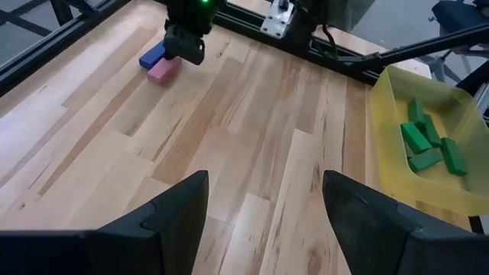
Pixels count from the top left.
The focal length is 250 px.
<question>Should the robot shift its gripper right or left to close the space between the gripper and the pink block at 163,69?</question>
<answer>left</answer>
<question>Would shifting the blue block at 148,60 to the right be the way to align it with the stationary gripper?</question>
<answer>yes</answer>
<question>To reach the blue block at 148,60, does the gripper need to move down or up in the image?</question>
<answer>up</answer>
